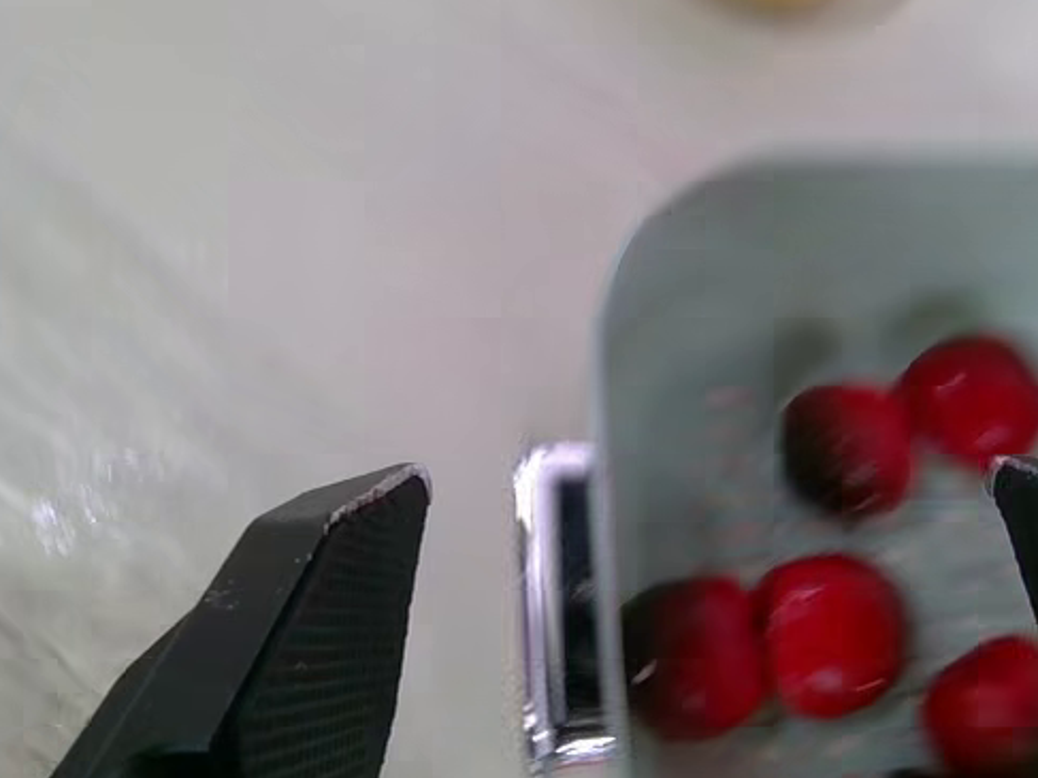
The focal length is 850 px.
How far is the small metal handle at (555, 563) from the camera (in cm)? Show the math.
Real size ≈ 4.8 cm
Edges: (547, 444), (571, 763)
Size in pixels = √((571 - 547)² + (763 - 444)²) = 320 px
Distance = focal length · real size / size in pixels = 850 · 4.8 / 320 = 12.8 cm
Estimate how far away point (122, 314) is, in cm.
18.7
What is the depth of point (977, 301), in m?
0.210
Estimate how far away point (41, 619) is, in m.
0.165
